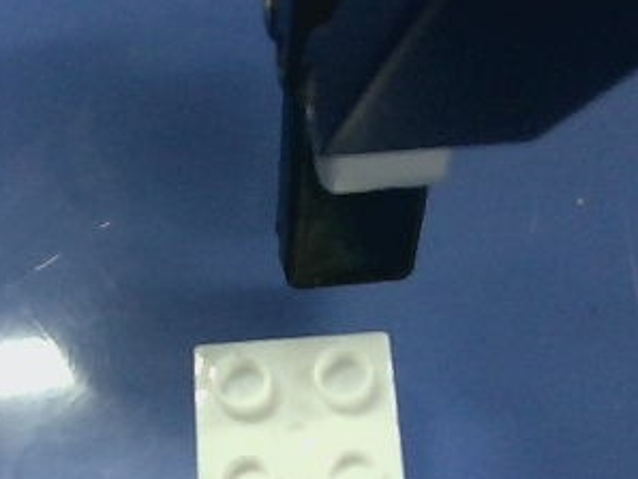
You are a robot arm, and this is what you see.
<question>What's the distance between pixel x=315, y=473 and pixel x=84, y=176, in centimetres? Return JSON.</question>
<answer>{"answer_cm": 8.3}</answer>
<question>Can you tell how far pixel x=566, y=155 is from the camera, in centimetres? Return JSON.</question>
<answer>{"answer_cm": 19.9}</answer>
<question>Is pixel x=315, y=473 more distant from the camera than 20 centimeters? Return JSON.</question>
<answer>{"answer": false}</answer>
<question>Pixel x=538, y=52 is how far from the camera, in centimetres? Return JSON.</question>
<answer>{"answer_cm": 8.4}</answer>
